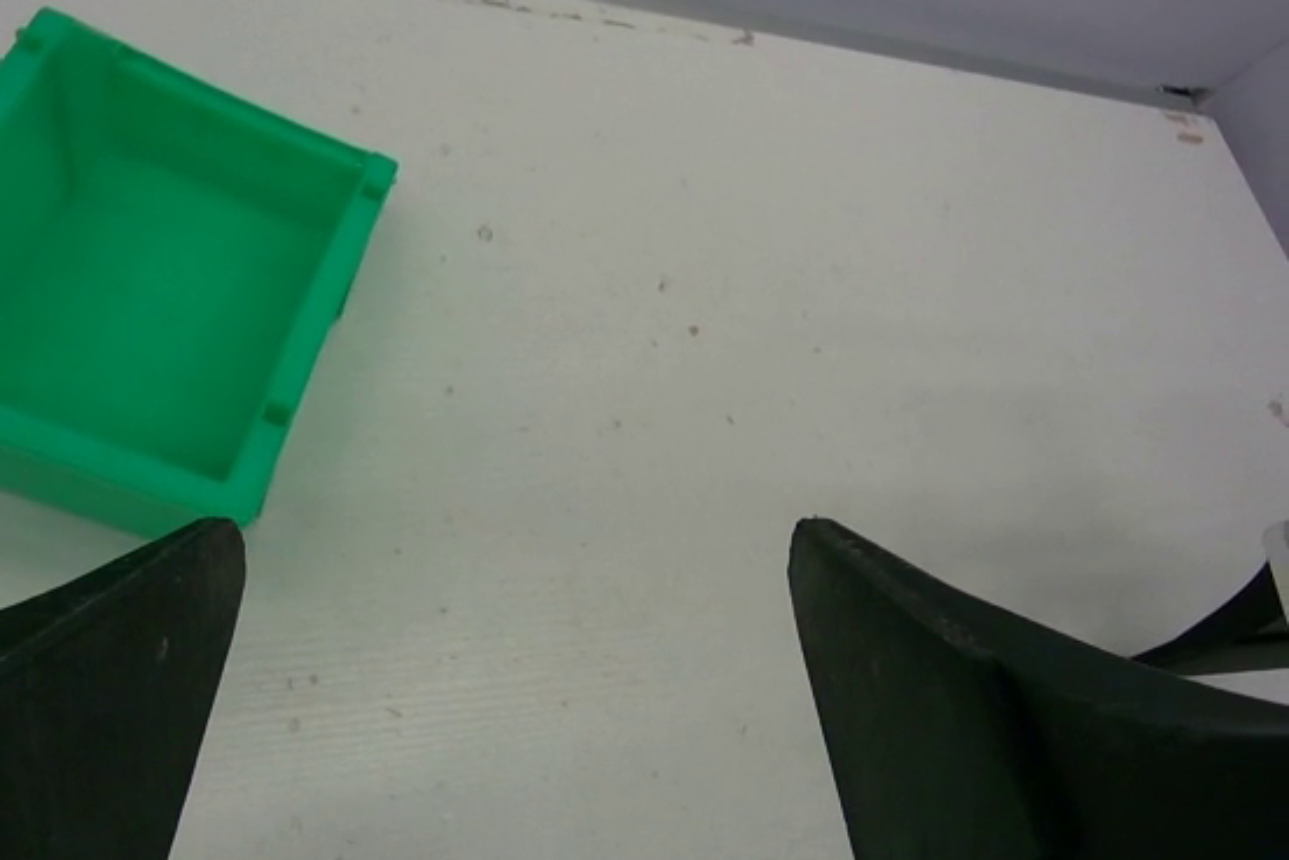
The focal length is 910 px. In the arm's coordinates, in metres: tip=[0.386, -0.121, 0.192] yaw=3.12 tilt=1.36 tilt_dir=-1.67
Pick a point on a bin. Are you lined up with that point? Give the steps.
Bin: pixel (75, 463)
Where the gripper would land if it went straight down: (341, 769)
Error right in the picture ≈ -0.088 m
Error up in the picture ≈ 0.061 m
Picture right, in the arm's axes = (cos(yaw), sin(yaw)) = (cos(3.12), sin(3.12)) = (-1.000, 0.022)
Picture up, in the arm's axes = (-sin(yaw), cos(yaw)) = (-0.022, -1.000)
Move = error right × picture right + error up × picture up = -0.088 × (-1.000, 0.022) + 0.061 × (-0.022, -1.000) = (0.087, -0.063) m
Target = tip + move = (0.386, -0.121) + (0.087, -0.063) = (0.473, -0.184) m
Distance to move = √(0.087² + (-0.063)²) = 0.107 m
Lined up (within 0.02 m)? 0.107 ≥ 0.02, so no
